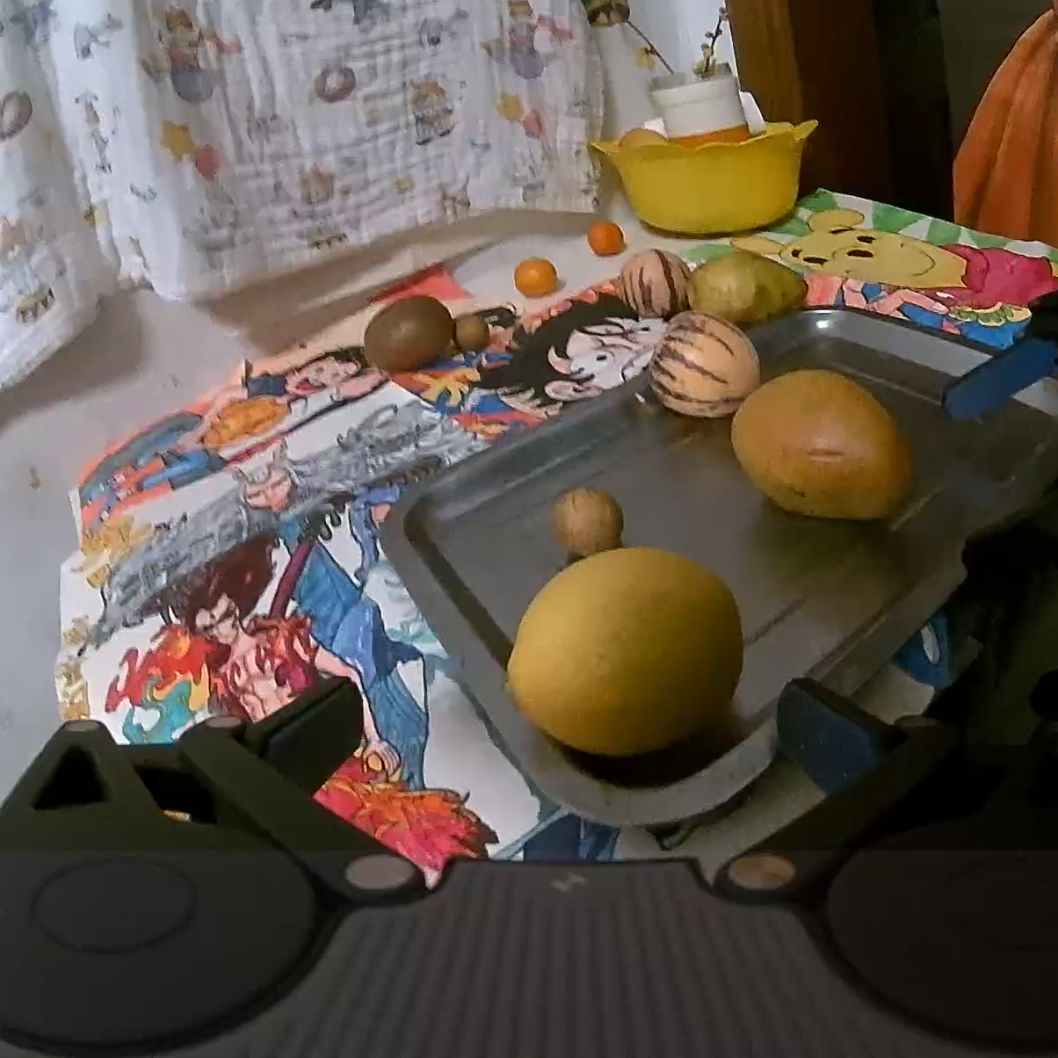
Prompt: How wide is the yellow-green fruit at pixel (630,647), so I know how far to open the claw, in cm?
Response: 6.0

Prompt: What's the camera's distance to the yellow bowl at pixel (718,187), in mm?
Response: 527

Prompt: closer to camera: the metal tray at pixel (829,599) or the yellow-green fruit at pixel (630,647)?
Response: yellow-green fruit

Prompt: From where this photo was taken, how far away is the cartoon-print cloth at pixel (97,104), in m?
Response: 0.290

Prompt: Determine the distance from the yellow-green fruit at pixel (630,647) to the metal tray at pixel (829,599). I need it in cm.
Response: 10.0

